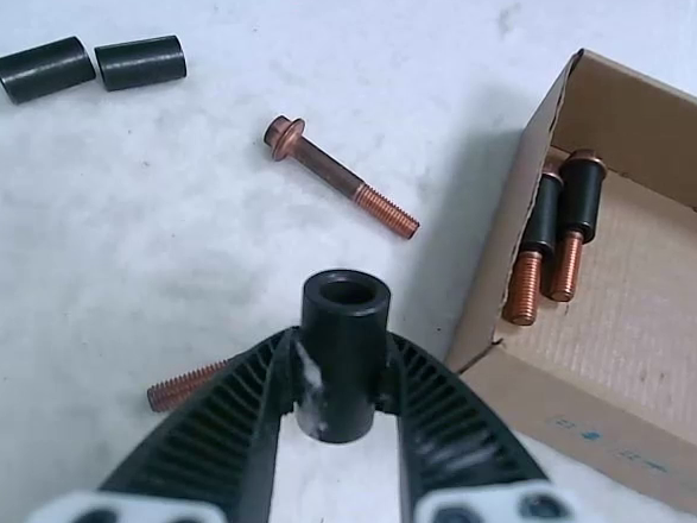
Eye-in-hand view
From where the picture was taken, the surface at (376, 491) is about 17.7 cm away.
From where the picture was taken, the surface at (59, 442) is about 17.0 cm away.
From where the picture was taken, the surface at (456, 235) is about 23.1 cm away.
